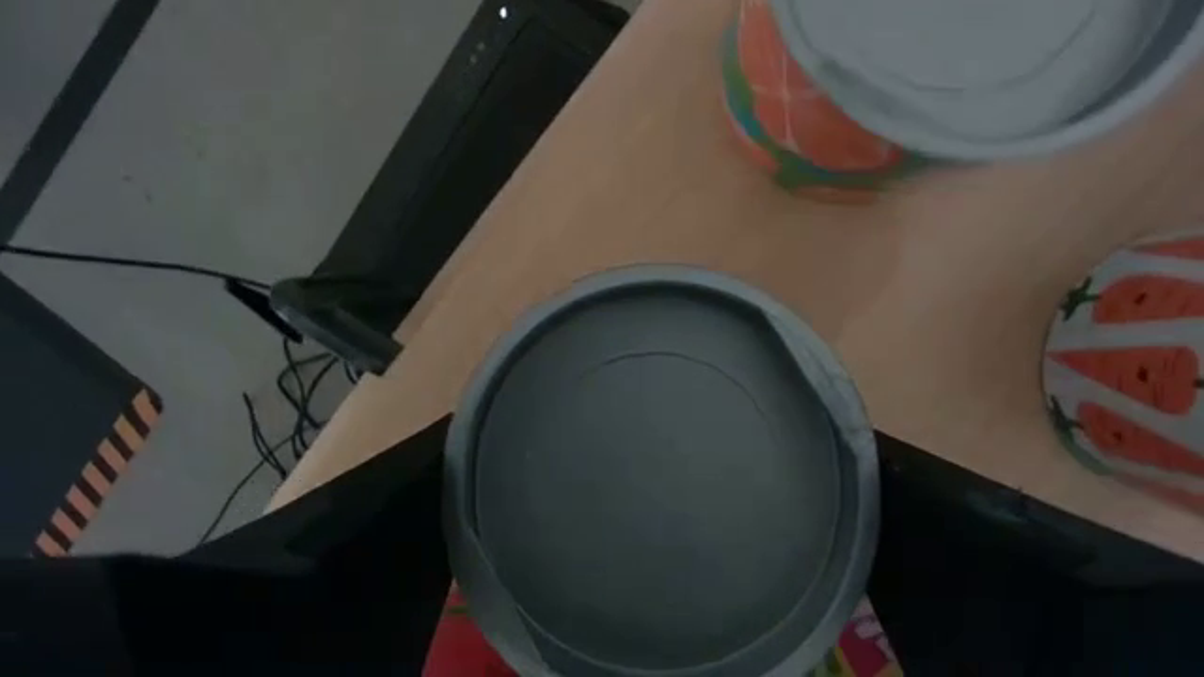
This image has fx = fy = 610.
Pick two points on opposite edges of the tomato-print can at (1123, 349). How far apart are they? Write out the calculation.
Physical size ≈ 4.8 cm
Opposite edges: (1123, 251), (1123, 478)
Size in the image = 478 - 251 = 227 px
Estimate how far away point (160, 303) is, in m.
1.136
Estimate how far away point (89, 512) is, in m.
1.203
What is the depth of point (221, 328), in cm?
113.6
